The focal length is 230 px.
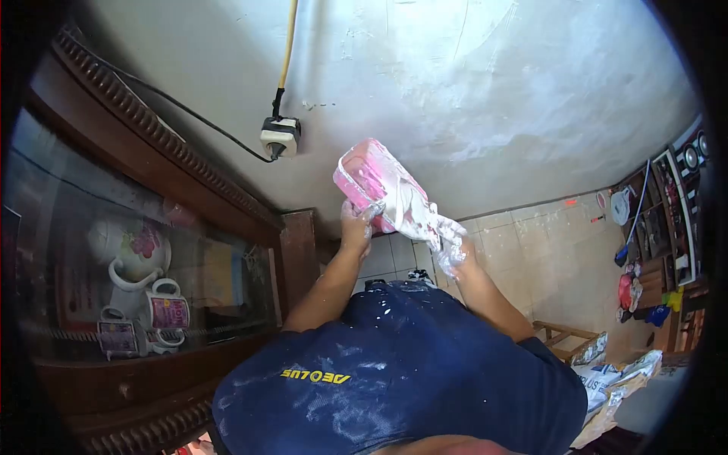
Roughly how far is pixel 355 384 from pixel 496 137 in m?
0.700

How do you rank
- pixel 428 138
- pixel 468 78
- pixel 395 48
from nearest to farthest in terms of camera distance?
pixel 395 48
pixel 468 78
pixel 428 138

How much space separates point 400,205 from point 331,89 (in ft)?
0.793

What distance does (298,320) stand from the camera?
397 millimetres

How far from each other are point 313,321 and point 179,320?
0.885 ft

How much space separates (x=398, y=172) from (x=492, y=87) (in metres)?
0.294

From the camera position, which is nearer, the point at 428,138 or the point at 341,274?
the point at 341,274

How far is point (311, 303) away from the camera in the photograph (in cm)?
40.6

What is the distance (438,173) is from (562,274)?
5.278 feet

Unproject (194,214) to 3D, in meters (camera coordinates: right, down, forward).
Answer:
(-0.339, -0.014, 0.388)

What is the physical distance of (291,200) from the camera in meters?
0.800

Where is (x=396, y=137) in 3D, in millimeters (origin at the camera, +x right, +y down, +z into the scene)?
(91, -212, 561)

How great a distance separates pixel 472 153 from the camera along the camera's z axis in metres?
0.660

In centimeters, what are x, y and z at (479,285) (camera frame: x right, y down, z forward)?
(20.8, 11.2, 36.2)

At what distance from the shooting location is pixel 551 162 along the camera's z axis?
0.779m

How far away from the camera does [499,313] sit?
0.345 meters

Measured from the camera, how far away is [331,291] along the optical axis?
0.406 m

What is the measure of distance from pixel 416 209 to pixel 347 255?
149mm

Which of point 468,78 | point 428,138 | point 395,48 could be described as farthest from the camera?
point 428,138

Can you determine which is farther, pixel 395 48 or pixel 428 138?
pixel 428 138

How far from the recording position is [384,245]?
1438 millimetres

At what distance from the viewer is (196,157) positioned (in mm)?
347
